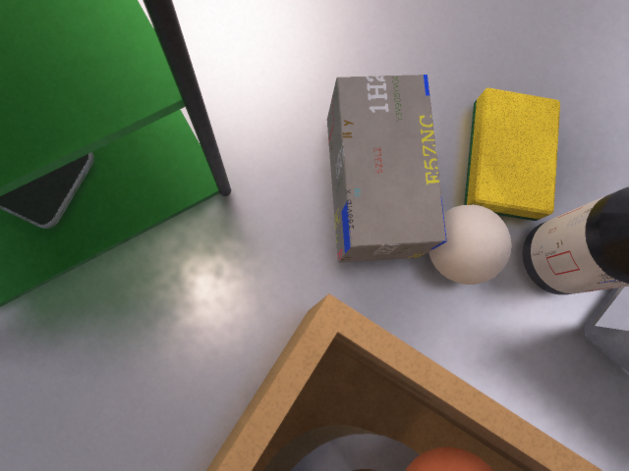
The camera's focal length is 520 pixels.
Q1. distance from camera to the ball at (473, 245)? Tell me briefly.
A1. About 37.4 centimeters from the camera.

Q2. From where this photo was taken, how far away is the sponge at (513, 154)? Tell me briefly.
A2. Looks like 42.4 centimeters.

Q3. What is the true 3D distance from the ball at (473, 245) to the box at (384, 169)? Answer in a sentence.
A3. I get 8.5 centimeters.

Q4. Would you say the box at (384, 169) lies more than 20 centimeters from where the camera is? (yes/no)
A4. Yes.

Q5. Please estimate how far the spot at pixel (147, 442) lies from the sponge at (513, 154). Tell me briefly.
A5. ~36.2 centimeters

Q6. What distance is the spot at pixel (71, 170) from the camera at? Tell me briefly.
A6. 40.8 centimeters from the camera.

Q7. For this image, determine the depth of the spot at pixel (480, 219). Answer in a sentence.
A7. It's roughly 38.0 centimeters from the lens.

